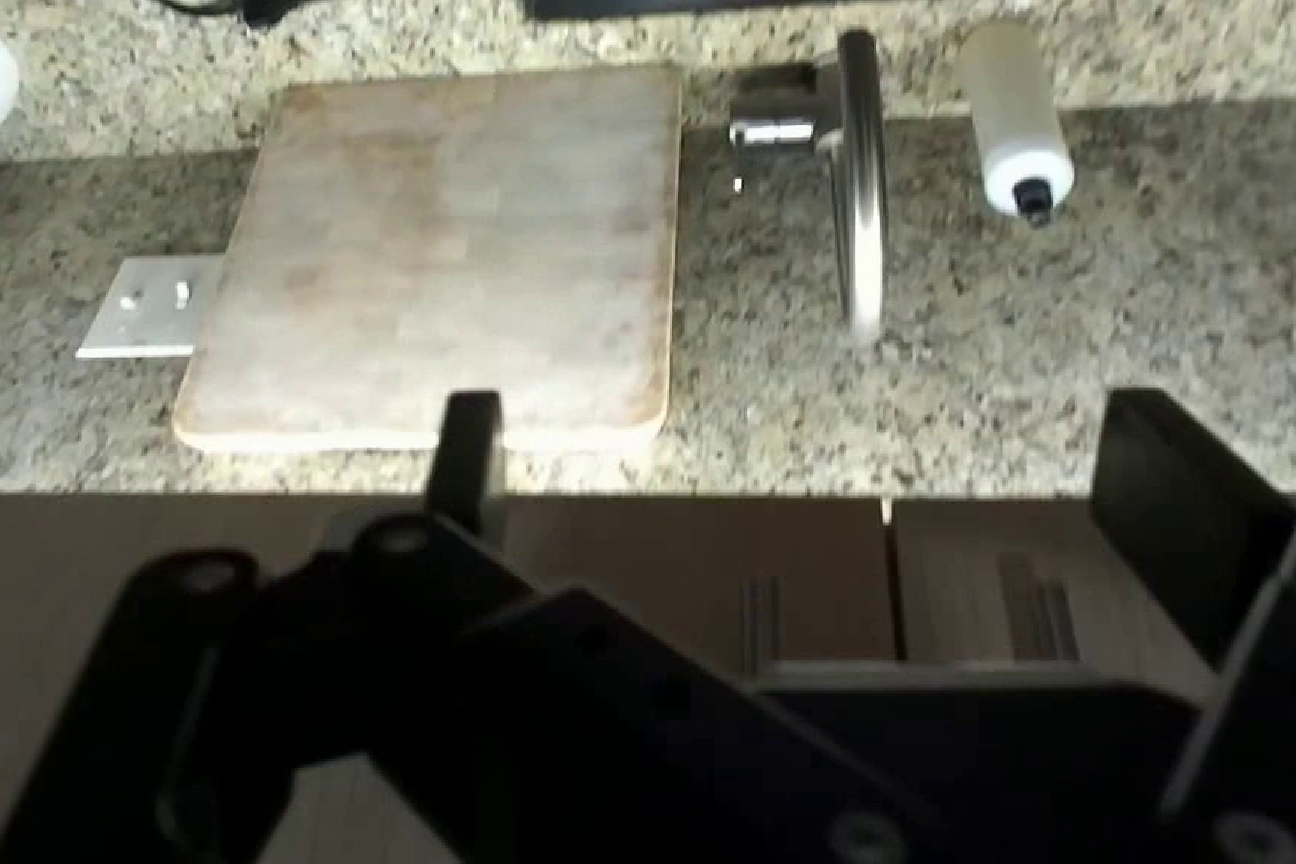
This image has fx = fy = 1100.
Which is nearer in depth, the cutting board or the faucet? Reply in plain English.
The faucet, it seems.
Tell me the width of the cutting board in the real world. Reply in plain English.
Somewhere near 38.3 cm.
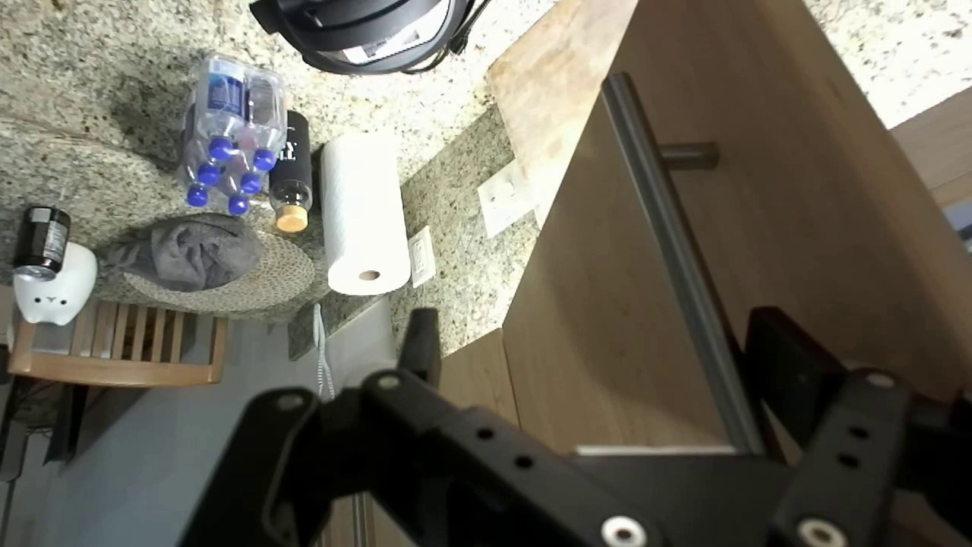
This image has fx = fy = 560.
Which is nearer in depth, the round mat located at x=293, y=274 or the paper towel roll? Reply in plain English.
The paper towel roll, it seems.
